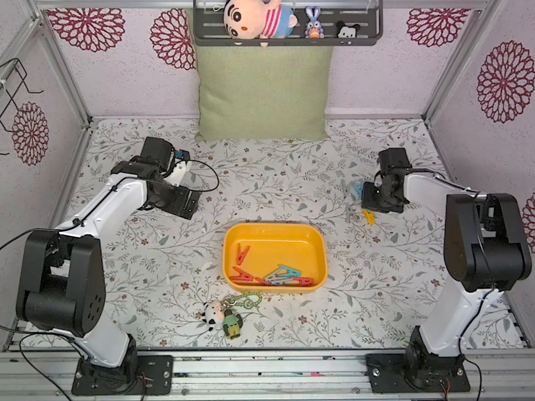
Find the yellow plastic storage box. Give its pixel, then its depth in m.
(302, 247), 0.935 m
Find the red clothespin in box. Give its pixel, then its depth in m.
(241, 255), 0.919 m
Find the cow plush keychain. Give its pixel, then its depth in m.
(212, 313), 0.815 m
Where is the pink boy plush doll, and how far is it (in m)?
(247, 16), 0.857 m
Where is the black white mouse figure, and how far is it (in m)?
(343, 31), 0.936 m
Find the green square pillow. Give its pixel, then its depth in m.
(245, 92), 1.034 m
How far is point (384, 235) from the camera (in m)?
0.97
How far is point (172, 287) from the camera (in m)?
0.88
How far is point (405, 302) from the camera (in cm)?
85.6
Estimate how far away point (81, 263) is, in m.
0.46
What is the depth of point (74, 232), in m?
0.49
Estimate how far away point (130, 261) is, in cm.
91.9
